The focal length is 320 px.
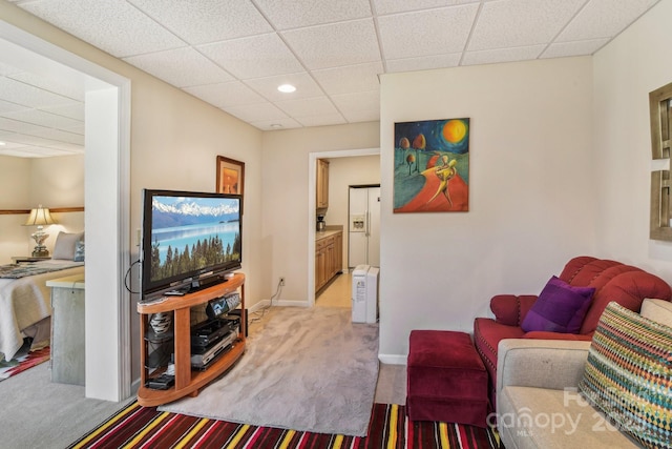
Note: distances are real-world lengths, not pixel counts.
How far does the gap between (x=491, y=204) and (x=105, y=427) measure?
3.11 m

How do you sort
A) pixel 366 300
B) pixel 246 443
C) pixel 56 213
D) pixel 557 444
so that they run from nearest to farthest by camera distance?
1. pixel 557 444
2. pixel 246 443
3. pixel 366 300
4. pixel 56 213

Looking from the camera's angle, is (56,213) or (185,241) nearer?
(185,241)

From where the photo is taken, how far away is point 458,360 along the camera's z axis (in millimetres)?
1980

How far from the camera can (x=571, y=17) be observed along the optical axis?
6.22ft

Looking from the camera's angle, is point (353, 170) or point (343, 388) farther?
point (353, 170)

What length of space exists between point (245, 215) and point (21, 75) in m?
2.27

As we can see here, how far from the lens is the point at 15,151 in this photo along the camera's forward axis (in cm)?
530

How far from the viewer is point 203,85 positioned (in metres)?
2.81

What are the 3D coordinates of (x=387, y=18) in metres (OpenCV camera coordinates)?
(0.30, -1.20, 1.87)

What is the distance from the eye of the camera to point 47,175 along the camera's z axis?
5.76m

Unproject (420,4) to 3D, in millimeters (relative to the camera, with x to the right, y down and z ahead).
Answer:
(461, -1197, 1742)

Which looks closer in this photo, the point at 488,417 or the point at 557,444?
the point at 557,444

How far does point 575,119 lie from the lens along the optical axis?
2.46m

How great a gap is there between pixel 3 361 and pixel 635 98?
5.42 m

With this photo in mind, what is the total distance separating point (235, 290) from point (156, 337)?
778 mm

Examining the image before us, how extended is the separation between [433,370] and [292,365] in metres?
1.29

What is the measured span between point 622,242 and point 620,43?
132cm

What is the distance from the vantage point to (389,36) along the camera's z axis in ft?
6.79

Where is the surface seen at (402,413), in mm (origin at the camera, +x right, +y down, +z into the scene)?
(434, 1230, 2078)

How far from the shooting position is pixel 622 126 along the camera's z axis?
213 cm

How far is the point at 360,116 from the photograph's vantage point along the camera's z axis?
150 inches

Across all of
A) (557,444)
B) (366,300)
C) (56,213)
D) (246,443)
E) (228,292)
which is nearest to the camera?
(557,444)
